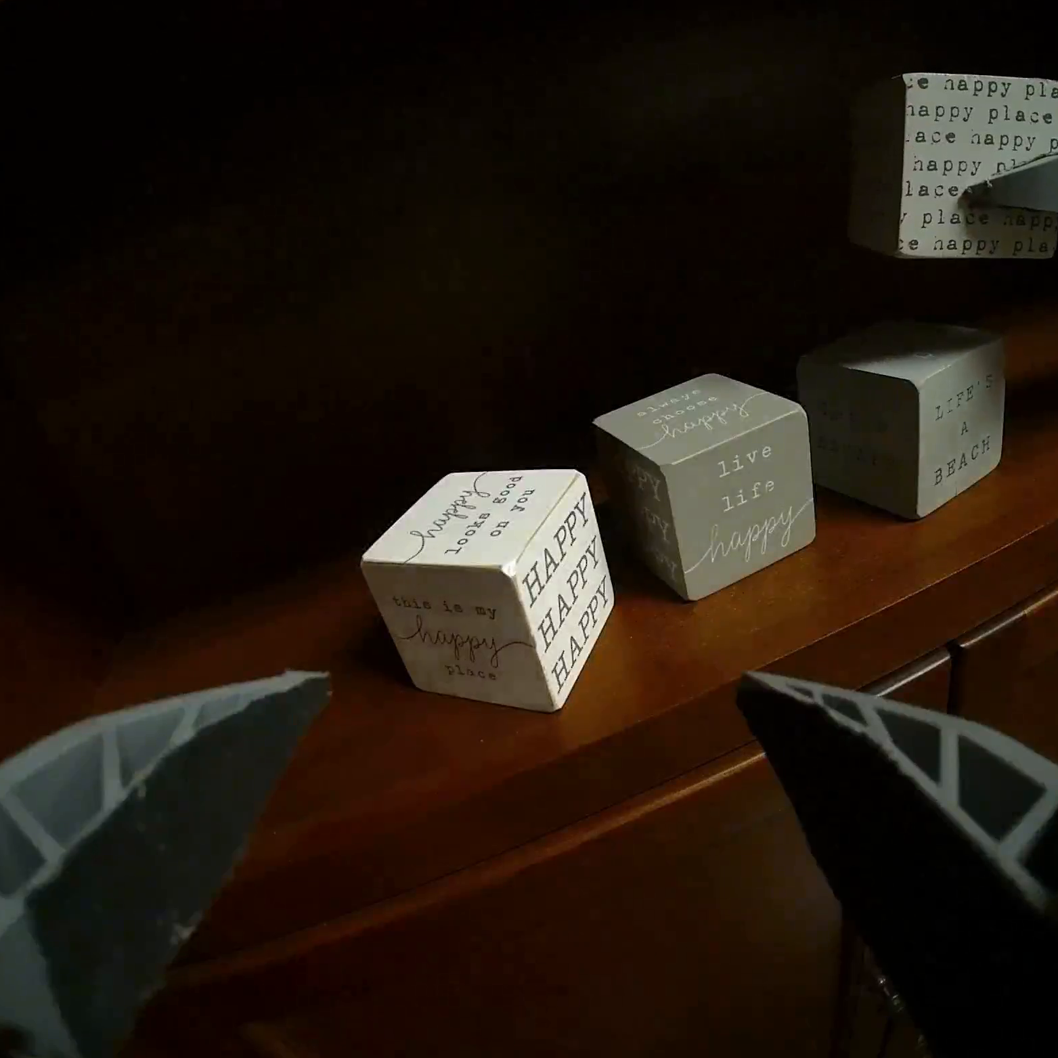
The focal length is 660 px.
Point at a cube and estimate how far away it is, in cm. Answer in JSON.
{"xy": [490, 585], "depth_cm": 25.1}
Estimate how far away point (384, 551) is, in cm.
27.7
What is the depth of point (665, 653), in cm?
28.6
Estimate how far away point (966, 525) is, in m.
0.303
